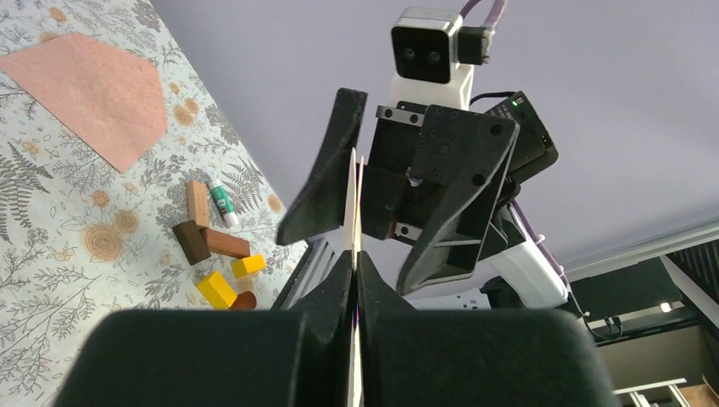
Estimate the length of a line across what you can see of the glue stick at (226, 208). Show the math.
Actual span ≈ 8.8 cm
Endpoints: (212, 180), (234, 225)
Span in the image = √((234 - 212)² + (225 - 180)²) = 50 px
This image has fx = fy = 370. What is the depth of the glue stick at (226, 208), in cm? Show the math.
Depth = focal length × actual span / span in the image = 370 × 8.8 / 50 = 65.1 cm
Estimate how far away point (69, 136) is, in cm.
42.7
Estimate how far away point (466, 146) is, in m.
0.23
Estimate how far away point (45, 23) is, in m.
0.46
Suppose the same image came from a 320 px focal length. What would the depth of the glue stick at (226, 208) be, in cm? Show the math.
Depth = focal length × actual span / span in the image = 320 × 8.8 / 50 = 56.3 cm
